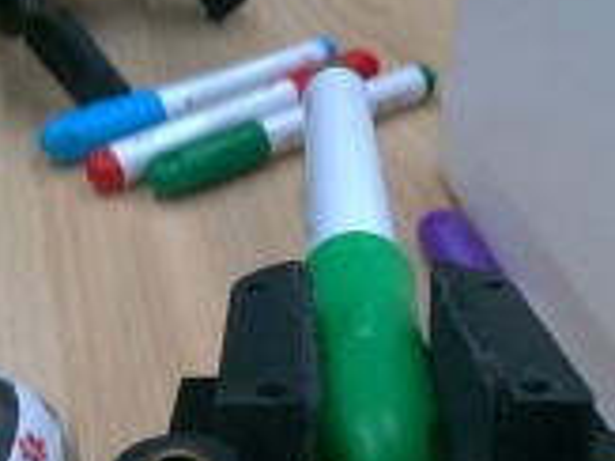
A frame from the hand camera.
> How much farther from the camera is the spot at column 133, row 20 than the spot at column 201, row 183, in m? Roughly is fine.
0.10 m
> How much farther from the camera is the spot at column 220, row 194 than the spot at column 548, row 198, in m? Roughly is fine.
0.07 m
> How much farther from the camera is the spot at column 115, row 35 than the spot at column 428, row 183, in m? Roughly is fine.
0.07 m
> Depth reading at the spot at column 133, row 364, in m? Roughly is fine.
0.24 m
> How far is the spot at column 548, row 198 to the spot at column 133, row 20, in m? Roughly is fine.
0.24 m
